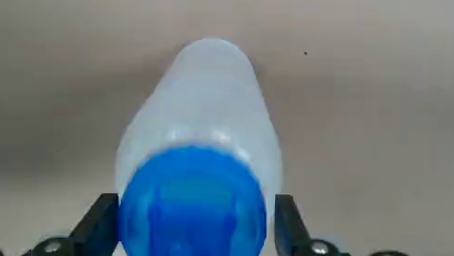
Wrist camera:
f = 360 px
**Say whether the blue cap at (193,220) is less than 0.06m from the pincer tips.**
yes

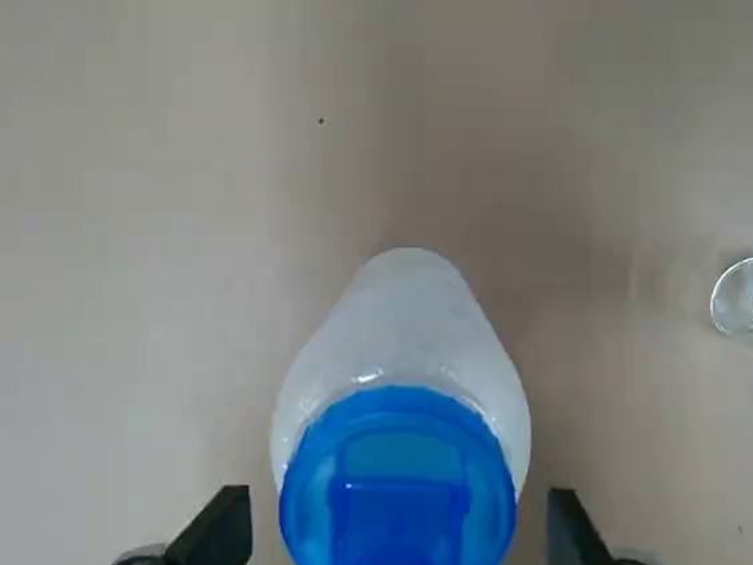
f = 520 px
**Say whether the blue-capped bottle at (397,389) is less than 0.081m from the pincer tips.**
yes

